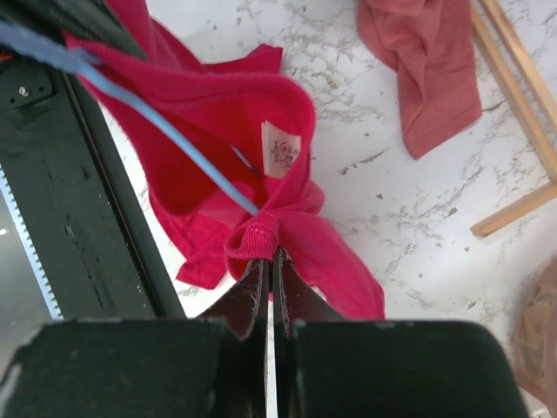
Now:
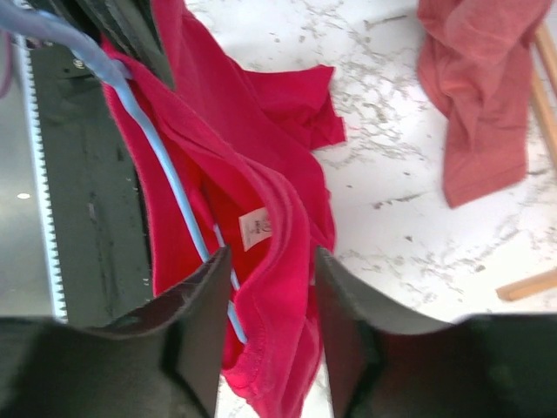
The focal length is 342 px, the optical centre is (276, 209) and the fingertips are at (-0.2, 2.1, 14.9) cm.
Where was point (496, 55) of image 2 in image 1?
[414, 6]
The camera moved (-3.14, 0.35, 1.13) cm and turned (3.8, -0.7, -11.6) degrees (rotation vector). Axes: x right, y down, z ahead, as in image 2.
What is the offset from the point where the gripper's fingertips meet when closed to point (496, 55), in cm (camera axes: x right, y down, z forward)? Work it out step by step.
Match in image 1: (414, 6)
Lens distortion: small
Corrected for the turn = (414, 6) rotated by (-3.8, 0.7, 11.6) degrees = (449, 65)
Disparity in x = 449 − 496 = -47 px
Pixels from centre = 449 − 276 = 173 px
Depth = (focal length × move right − pixels from centre × move ahead) ÷ disparity = (342 × (-3.14) − 173 × 1.13) ÷ (-47) = (-1073.88 − 195.49) ÷ (-47) = -1269.37 ÷ (-47) = 27.0 cm
Right of the camera ≈ 17.6 cm
Down from the camera ≈ -12.4 cm
Offset = (right, down, depth) − fingertips = (17.6, -12.4, 27.0) − (-0.2, 2.1, 14.9) = (17.8, -14.5, 12.1) cm
Between the fingers? no
